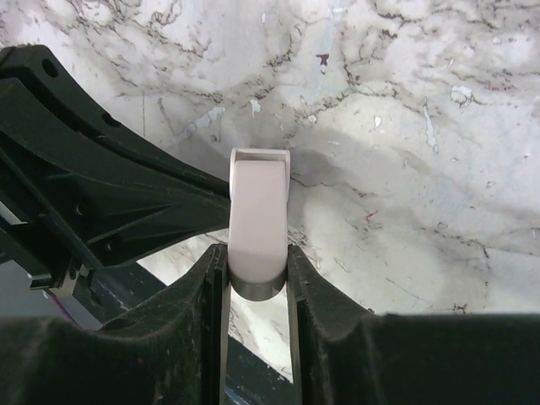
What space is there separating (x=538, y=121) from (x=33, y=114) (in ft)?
0.62

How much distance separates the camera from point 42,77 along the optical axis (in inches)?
5.84

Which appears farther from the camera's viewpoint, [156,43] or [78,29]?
[78,29]

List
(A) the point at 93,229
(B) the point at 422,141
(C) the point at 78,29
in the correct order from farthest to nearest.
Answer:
(C) the point at 78,29, (A) the point at 93,229, (B) the point at 422,141

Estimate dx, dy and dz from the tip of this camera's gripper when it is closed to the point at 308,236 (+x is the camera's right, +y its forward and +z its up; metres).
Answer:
(0.026, 0.060, 0.000)

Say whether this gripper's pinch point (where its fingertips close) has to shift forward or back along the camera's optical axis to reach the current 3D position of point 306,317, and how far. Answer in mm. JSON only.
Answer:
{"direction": "back", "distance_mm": 73}

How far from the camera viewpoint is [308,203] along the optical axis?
0.661ft

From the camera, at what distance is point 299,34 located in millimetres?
173

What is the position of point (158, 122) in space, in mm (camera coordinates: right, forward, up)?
(-76, 248, 54)

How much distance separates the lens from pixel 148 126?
0.841ft

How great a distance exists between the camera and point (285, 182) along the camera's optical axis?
0.501 ft

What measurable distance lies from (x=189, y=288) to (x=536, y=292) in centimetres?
14.5

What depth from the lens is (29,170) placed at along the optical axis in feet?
0.47

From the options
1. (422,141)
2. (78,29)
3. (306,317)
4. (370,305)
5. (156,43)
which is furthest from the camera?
(78,29)

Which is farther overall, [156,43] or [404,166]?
[156,43]

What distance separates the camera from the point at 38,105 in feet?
0.46

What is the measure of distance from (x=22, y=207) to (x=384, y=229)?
0.525ft

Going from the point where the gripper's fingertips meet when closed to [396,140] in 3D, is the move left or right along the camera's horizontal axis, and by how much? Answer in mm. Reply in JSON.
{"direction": "right", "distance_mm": 61}

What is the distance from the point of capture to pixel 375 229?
183 mm

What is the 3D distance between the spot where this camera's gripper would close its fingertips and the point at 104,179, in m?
0.07

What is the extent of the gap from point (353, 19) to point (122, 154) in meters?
0.12

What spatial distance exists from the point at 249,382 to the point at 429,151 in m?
0.23

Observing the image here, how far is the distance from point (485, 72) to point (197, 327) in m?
0.14

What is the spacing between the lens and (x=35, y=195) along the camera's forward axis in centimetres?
15.1

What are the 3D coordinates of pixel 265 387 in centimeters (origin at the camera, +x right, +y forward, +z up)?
(-0.3, 27.9, -14.2)

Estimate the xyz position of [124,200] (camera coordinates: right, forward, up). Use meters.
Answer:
(-0.070, 0.177, 0.001)

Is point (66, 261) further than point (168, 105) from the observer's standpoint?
No
